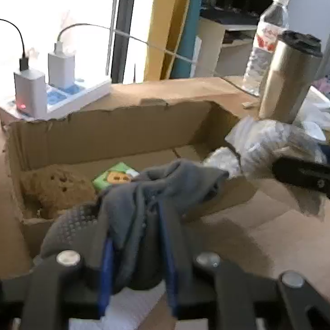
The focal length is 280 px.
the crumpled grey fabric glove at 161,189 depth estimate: 0.126 metres
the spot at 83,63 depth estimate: 1.758 metres
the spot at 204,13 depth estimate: 1.249 metres
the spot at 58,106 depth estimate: 0.359 metres
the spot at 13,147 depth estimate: 0.238 metres
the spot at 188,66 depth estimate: 1.249 metres
